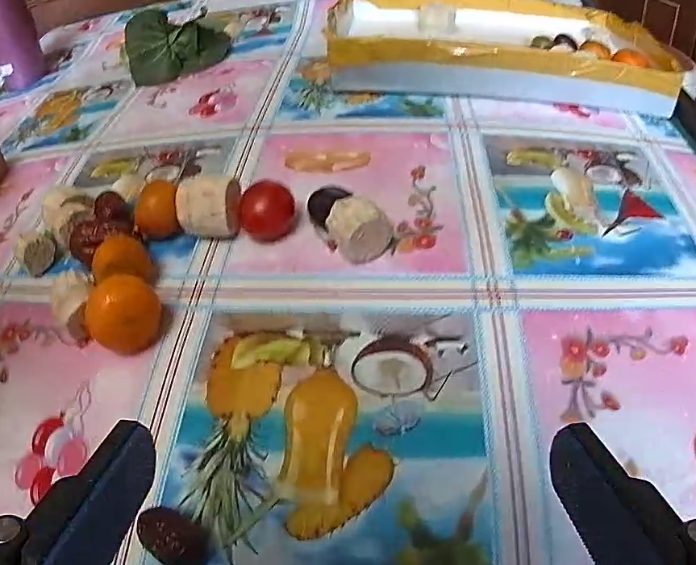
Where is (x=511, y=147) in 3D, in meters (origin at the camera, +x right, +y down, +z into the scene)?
(0.108, -0.090, 0.307)

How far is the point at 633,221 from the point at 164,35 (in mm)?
432

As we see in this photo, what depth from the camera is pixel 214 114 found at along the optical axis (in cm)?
36.1

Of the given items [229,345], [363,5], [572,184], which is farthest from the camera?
[363,5]

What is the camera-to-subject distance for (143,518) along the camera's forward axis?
0.513ft

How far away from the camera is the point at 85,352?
219 mm

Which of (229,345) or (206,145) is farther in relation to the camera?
(206,145)

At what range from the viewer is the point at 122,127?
0.366m

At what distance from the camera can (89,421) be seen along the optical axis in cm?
19.3

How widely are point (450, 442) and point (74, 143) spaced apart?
369mm

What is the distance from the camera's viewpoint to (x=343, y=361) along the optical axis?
0.209m

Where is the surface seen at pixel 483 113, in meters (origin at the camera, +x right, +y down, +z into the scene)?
(0.100, -0.125, 0.341)

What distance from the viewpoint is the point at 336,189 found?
0.845ft

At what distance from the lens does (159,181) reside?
0.851 ft

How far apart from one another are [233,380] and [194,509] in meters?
0.059

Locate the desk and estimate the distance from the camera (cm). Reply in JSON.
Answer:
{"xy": [602, 372], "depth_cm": 19.3}

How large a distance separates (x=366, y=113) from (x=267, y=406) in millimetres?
233

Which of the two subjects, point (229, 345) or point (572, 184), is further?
point (572, 184)
